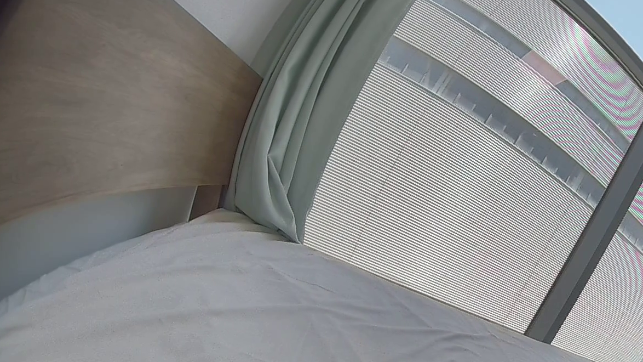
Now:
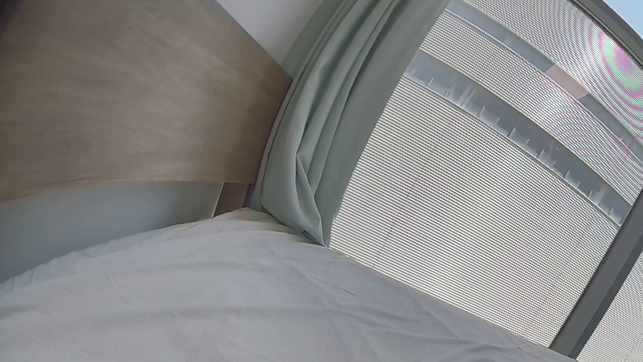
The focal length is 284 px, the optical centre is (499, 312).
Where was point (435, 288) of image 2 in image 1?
[409, 279]
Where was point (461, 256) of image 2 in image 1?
[434, 248]
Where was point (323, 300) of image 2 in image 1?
[299, 297]
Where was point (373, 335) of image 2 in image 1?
[348, 329]
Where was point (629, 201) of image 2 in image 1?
[604, 185]
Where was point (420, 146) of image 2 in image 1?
[390, 141]
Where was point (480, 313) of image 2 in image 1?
[454, 303]
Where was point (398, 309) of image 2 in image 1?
[372, 302]
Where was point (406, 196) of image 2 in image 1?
[377, 191]
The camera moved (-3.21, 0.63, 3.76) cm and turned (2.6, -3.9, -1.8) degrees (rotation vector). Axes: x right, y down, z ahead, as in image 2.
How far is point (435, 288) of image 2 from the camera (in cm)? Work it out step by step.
In image 1: (409, 279)
Lens distortion: small
Corrected for the turn = (409, 279) rotated by (-2.6, 3.9, 1.8) degrees = (431, 290)
Disparity in x = 431 - 435 = -4 px, too small to triangulate
Estimated depth ≈ 122.6 cm
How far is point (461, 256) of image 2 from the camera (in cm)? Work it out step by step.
In image 1: (434, 248)
Lens distortion: small
Corrected for the turn = (434, 248) rotated by (-2.6, 3.9, 1.8) degrees = (456, 260)
Disparity in x = 456 - 461 = -5 px, too small to triangulate
Estimated depth ≈ 121.8 cm
